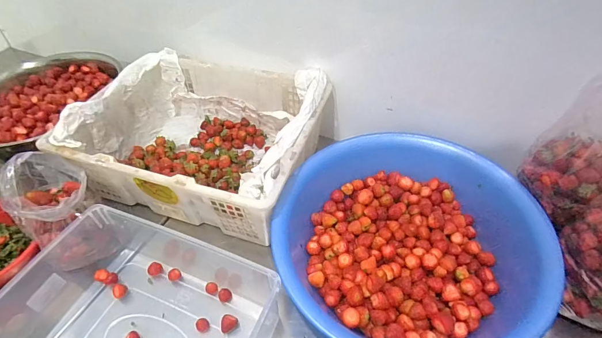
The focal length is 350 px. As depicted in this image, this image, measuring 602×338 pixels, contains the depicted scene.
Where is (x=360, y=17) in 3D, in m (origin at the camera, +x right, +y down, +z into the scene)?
(0.137, -0.349, 0.813)

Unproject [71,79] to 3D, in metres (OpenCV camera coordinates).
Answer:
(-0.629, -0.247, 0.969)

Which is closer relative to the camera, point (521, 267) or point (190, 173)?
point (521, 267)

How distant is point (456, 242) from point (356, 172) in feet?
0.73

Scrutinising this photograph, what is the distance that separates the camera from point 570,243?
0.52 m

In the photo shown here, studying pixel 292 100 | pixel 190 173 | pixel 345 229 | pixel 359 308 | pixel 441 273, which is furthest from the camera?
pixel 292 100

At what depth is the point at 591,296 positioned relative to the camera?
498 millimetres

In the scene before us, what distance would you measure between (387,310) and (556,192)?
310 mm

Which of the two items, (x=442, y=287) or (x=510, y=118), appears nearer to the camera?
(x=442, y=287)

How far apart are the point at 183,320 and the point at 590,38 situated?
2.509 feet

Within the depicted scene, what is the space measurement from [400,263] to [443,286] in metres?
0.07

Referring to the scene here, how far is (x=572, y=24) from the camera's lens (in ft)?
1.75

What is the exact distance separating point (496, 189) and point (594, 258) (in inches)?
6.29

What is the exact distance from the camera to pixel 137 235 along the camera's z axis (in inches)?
27.16

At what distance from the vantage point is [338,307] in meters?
0.53

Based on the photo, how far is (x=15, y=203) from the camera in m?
0.59

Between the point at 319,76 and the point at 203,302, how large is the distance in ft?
1.55

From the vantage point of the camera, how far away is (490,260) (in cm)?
58.6

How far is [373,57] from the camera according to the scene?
831mm

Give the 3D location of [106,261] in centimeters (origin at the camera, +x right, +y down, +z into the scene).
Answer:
(-36.5, 17.3, 66.2)

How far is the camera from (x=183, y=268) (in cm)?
66.3

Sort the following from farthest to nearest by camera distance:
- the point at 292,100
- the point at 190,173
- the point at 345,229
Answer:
the point at 292,100, the point at 190,173, the point at 345,229
